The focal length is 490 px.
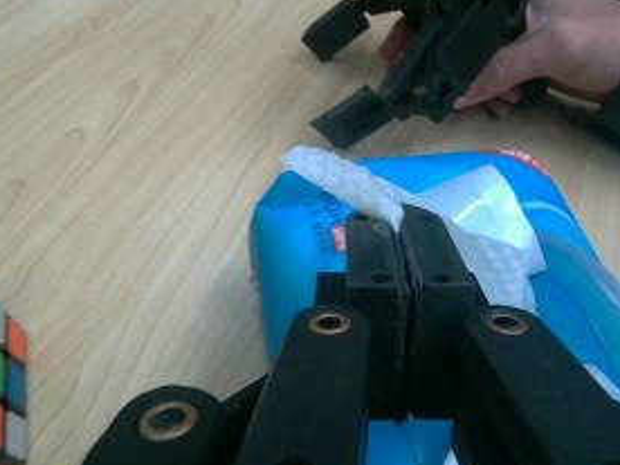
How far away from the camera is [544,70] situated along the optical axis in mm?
244

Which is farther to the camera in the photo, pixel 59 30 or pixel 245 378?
pixel 59 30

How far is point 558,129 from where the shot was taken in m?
0.299

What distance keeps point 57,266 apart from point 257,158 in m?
0.111

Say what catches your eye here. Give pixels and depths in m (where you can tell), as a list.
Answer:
- wipe [347, 183]
- wipes pack [302, 223]: 0.167 m

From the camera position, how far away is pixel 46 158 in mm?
266

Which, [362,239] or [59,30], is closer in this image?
[362,239]

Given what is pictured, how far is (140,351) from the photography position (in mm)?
207

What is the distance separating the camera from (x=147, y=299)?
220mm

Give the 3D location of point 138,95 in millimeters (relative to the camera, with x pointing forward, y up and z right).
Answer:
(298, 82, -102)

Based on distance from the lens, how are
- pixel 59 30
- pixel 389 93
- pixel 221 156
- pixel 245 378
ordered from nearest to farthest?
1. pixel 245 378
2. pixel 389 93
3. pixel 221 156
4. pixel 59 30

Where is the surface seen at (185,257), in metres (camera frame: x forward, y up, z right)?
(0.234, -0.012, -0.058)

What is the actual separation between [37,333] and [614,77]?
303 millimetres

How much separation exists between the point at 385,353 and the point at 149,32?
0.321m

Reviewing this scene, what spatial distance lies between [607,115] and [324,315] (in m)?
0.269

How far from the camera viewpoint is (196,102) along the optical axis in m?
0.297

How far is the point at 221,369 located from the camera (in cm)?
20.4

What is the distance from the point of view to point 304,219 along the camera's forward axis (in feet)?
0.552
